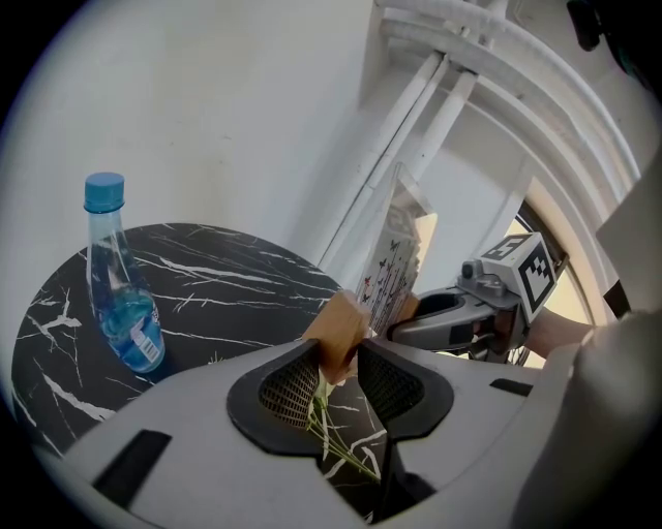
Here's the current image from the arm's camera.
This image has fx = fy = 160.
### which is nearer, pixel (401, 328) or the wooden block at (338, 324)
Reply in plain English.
The wooden block at (338, 324).

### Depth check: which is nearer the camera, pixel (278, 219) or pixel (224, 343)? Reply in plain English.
Pixel (224, 343) is closer to the camera.

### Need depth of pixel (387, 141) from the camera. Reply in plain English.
Close to 54.6 centimeters.

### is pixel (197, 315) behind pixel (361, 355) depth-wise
Yes

